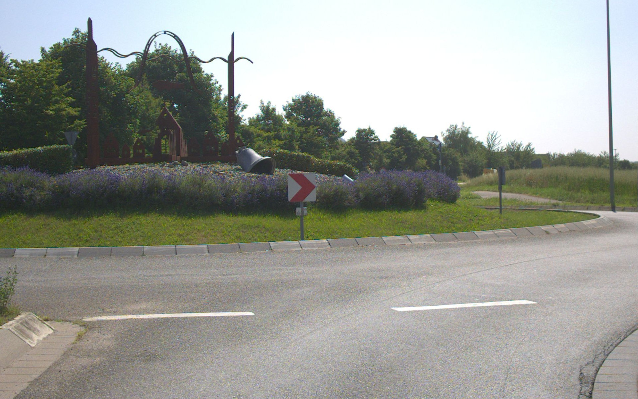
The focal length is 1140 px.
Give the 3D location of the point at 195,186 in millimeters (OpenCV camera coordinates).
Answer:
(-2355, -181, 22161)

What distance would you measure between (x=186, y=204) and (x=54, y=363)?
13.6 m

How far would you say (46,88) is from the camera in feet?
178

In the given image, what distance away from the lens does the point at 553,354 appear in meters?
9.04

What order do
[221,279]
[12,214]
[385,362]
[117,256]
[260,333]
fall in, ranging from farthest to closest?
1. [12,214]
2. [117,256]
3. [221,279]
4. [260,333]
5. [385,362]

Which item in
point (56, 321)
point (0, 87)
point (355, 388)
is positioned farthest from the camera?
point (0, 87)

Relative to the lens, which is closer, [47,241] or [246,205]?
[47,241]

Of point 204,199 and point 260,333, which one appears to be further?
point 204,199

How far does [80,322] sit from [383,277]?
4547 mm

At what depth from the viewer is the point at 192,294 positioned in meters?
12.9

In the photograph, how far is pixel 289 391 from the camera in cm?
780

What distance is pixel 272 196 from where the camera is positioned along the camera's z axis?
22670 millimetres

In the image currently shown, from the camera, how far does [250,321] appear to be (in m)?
10.8

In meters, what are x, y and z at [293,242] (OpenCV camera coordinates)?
(-0.38, 0.76, 18.50)

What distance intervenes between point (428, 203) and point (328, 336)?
1530cm

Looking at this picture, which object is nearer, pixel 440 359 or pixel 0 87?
pixel 440 359

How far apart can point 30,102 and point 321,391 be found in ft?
160

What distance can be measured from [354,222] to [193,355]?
1325 centimetres

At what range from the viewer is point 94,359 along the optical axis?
898 cm

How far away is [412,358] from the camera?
351 inches

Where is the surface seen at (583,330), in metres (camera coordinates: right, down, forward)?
(2.41, 1.21, 10.28)

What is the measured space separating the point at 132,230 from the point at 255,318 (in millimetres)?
10104

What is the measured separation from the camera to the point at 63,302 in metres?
12.3
